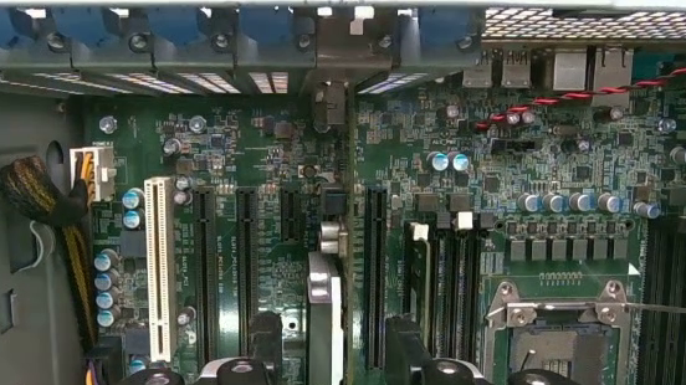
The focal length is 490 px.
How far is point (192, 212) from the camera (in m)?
0.233
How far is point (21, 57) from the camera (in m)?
0.120
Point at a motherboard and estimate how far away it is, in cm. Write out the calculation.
Position in the image: (500, 235)
Edge pixels: (97, 289), (647, 250)
Size in pixels = sqrt((647 - 97)^2 + (289 - 250)^2) = 551 px
Physical size: about 27.2 cm
Depth = focal length * physical size / size in pixels = 490 * 27.2 / 551 = 24.2 cm
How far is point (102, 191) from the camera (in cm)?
21.4
